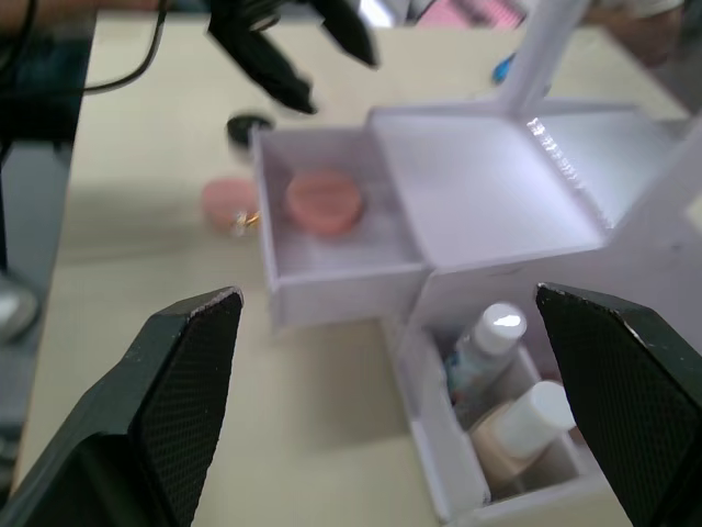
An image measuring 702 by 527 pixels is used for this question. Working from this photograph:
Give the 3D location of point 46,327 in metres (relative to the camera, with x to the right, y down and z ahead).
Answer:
(-0.225, 0.051, 0.310)

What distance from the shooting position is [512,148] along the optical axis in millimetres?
324

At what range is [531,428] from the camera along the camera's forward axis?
20.5cm

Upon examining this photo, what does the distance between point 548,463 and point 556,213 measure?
151 mm

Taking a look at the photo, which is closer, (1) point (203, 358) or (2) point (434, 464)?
(1) point (203, 358)

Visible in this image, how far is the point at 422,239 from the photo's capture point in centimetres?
25.1

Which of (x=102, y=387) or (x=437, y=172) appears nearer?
(x=102, y=387)

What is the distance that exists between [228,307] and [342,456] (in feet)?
0.743

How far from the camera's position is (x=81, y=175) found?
0.407m

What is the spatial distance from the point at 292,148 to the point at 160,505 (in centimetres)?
28.6

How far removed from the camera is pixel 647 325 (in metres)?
0.072

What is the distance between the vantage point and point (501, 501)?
8.47 inches

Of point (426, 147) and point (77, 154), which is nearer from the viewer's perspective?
point (426, 147)

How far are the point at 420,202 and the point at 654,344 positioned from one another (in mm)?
210

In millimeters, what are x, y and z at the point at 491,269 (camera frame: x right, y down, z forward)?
(78, 6, 243)

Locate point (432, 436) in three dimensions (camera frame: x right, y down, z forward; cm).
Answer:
(5.0, 11.3, 27.2)

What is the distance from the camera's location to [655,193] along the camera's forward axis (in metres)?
0.224

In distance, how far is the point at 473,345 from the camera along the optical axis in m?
0.252

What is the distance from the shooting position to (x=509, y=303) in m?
0.280

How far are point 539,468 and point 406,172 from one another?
191 millimetres

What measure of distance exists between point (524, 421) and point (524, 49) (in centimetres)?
25.7

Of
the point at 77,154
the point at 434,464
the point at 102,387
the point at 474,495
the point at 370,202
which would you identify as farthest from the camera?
the point at 77,154

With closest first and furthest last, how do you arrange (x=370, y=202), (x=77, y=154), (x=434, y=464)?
(x=434, y=464) < (x=370, y=202) < (x=77, y=154)
